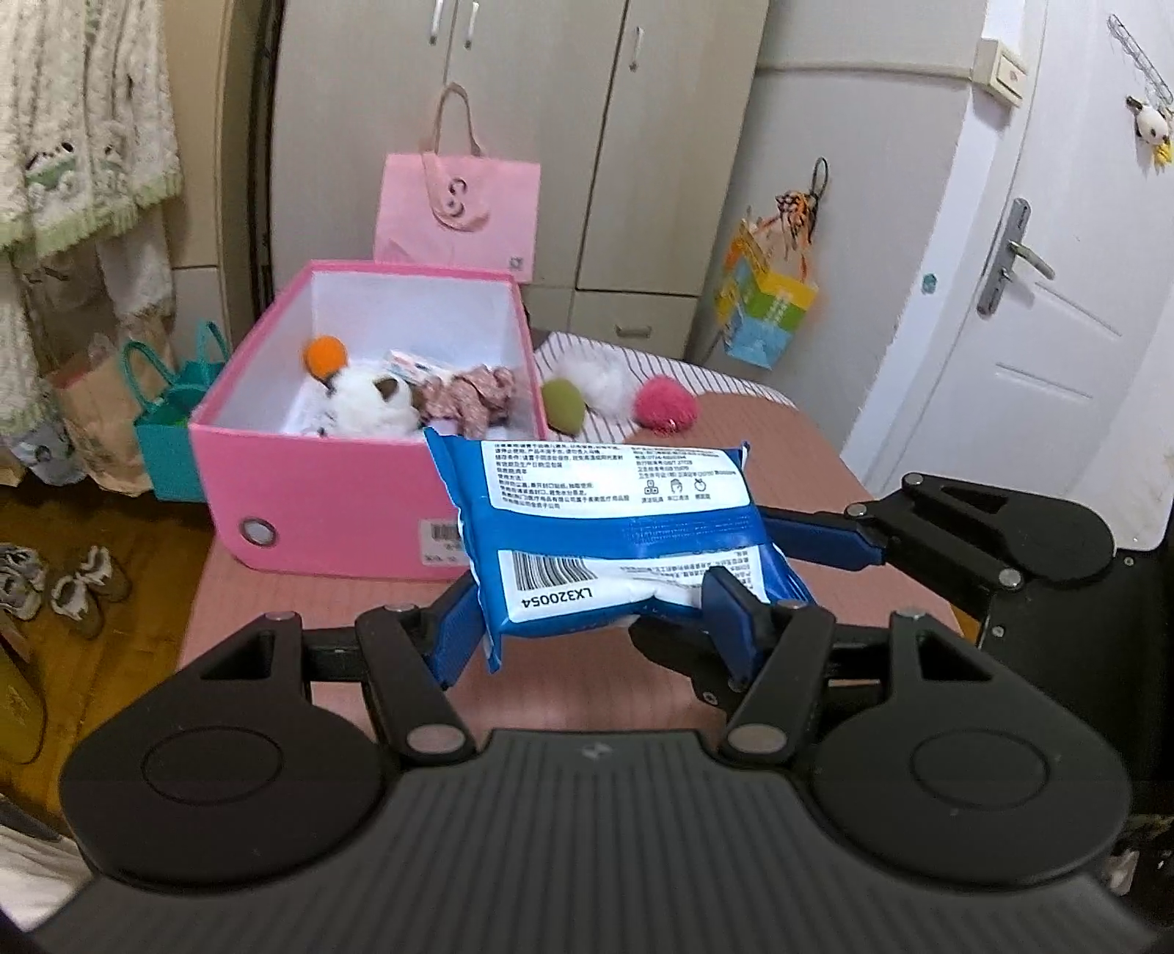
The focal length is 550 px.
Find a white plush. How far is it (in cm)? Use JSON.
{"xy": [605, 379], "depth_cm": 52.0}
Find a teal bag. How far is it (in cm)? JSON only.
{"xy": [161, 428], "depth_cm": 79.9}
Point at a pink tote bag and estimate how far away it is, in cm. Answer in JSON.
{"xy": [446, 210], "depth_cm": 95.9}
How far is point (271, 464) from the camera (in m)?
0.257
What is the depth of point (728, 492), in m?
0.184
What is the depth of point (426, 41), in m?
0.818
